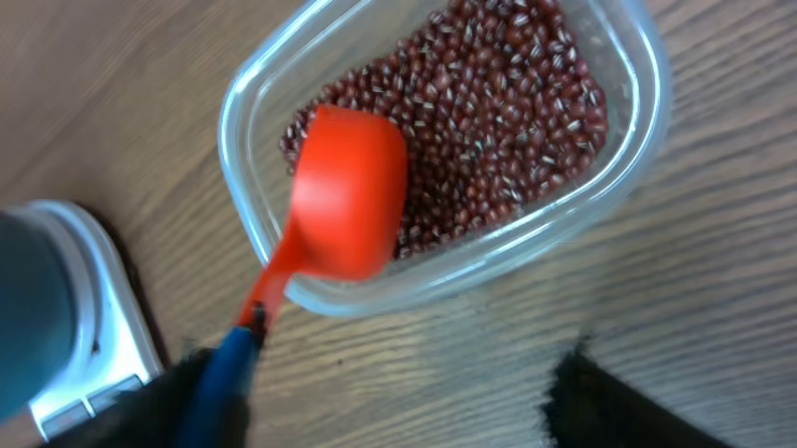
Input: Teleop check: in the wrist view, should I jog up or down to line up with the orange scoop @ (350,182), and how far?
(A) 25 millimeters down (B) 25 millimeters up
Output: (B) 25 millimeters up
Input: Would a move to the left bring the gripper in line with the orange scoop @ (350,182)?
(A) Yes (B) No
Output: (A) Yes
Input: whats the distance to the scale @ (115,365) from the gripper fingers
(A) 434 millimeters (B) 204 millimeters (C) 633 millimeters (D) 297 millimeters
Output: (D) 297 millimeters
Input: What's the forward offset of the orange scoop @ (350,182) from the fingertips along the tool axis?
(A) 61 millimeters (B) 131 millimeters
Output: (A) 61 millimeters
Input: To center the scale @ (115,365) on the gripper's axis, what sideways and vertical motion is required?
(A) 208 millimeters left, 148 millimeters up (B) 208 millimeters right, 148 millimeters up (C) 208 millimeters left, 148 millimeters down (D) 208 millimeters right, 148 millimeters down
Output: (C) 208 millimeters left, 148 millimeters down
